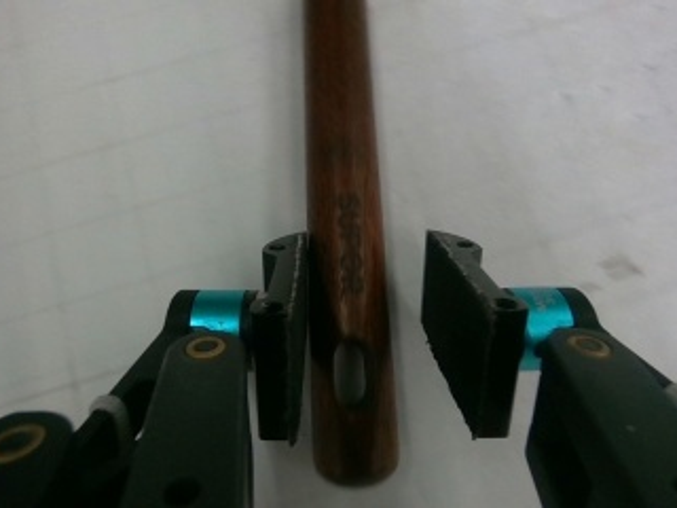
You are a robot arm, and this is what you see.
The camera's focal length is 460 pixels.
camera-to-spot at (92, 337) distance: 11.0 cm
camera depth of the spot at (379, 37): 13.2 cm
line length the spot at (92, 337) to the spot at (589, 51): 15.3 cm
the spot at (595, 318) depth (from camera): 7.3 cm
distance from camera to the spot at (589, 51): 13.1 cm
